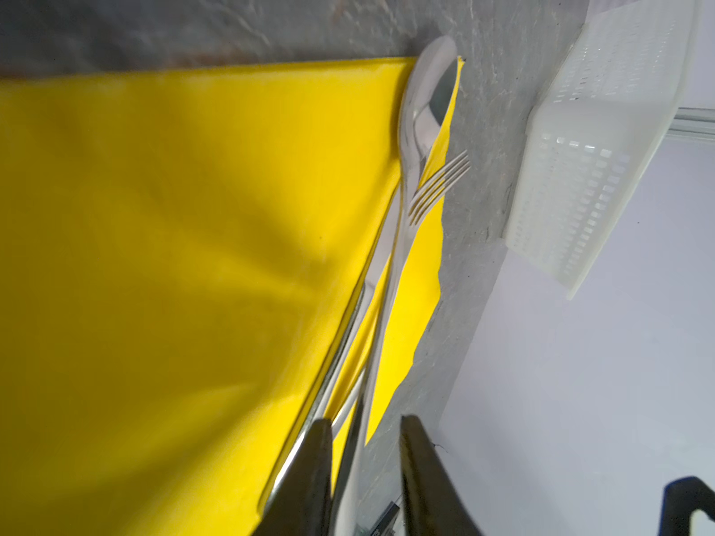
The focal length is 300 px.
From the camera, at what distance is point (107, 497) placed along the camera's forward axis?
0.066m

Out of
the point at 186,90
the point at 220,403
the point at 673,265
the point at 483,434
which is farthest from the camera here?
the point at 483,434

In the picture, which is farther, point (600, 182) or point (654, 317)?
point (654, 317)

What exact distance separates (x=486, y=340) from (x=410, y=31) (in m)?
0.643

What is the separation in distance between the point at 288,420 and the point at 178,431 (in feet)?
0.158

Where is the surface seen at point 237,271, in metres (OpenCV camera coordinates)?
(-0.029, 0.001, 0.074)

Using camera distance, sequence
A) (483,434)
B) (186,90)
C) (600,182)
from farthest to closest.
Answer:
(483,434), (600,182), (186,90)

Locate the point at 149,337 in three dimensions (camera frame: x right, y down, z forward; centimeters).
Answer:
(-4.2, 1.3, 6.1)

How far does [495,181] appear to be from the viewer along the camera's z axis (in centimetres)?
29.0

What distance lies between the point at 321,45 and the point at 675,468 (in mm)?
769

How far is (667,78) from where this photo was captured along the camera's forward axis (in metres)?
0.248

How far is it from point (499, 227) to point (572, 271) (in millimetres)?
97

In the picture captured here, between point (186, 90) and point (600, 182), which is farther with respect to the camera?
point (600, 182)

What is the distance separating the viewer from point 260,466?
11.1 cm

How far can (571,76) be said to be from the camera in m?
0.323

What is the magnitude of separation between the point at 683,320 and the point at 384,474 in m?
0.572

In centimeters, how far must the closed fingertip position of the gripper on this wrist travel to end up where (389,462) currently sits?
25.6

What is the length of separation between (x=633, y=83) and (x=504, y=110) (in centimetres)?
14.4

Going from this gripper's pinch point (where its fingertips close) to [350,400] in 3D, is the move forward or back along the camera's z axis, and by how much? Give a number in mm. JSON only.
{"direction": "forward", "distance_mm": 51}

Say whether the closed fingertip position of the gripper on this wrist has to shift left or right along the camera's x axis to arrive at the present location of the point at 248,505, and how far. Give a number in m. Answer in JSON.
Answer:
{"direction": "left", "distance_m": 0.040}

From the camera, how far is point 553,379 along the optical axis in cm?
58.8

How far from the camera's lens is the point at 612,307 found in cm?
55.4

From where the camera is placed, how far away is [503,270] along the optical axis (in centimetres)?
63.6

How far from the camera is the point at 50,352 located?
0.160ft

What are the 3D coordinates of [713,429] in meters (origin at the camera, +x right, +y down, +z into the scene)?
(0.565, 0.240, 0.476)

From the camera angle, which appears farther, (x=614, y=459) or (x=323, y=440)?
(x=614, y=459)

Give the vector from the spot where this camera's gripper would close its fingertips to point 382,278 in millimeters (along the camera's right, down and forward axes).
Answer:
(12, -45, 45)
